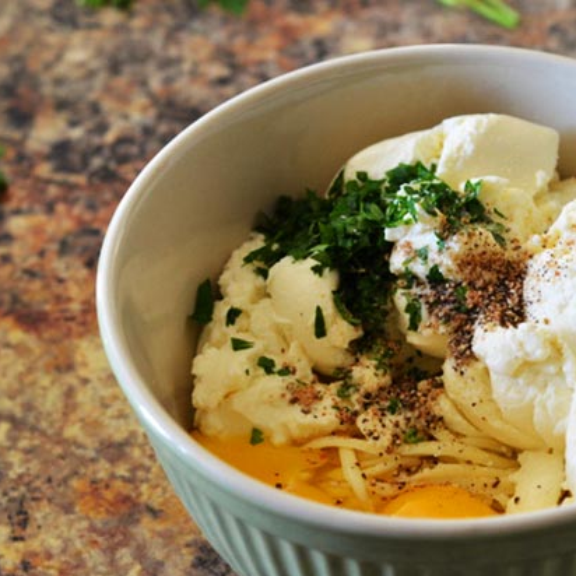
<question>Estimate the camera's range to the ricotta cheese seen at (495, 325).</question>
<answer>~0.515 metres.</answer>
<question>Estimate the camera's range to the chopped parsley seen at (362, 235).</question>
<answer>~0.547 metres.</answer>
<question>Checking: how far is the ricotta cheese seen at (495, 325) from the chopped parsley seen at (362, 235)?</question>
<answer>~0.057 metres.</answer>
